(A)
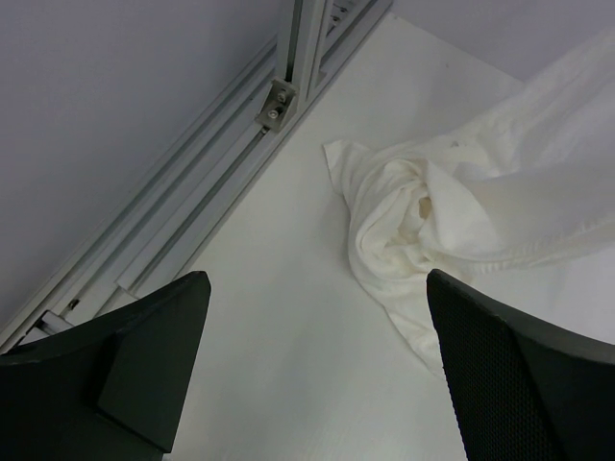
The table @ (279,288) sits 41.3 cm from the camera.
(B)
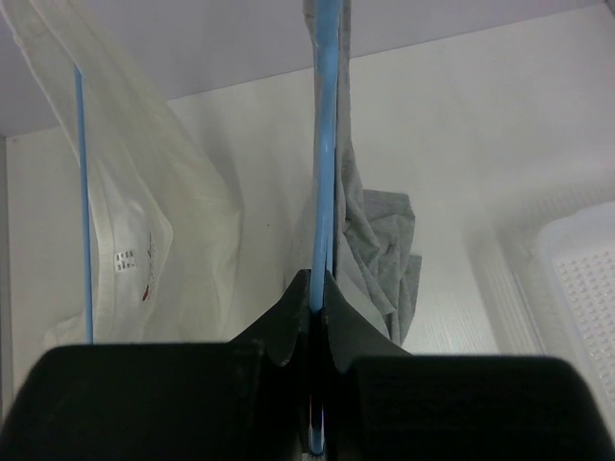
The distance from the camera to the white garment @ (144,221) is 30.2 cm.
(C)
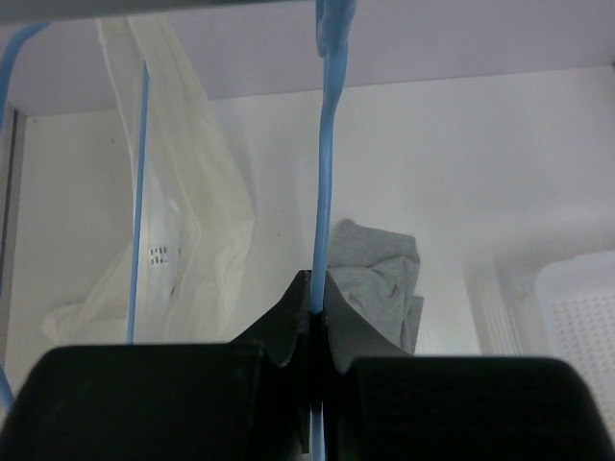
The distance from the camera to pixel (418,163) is 57.9 cm.
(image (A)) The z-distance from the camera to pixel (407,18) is 63.5 cm.
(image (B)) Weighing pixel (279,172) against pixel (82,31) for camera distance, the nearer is pixel (82,31).
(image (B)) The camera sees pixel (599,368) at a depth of 46.9 cm.
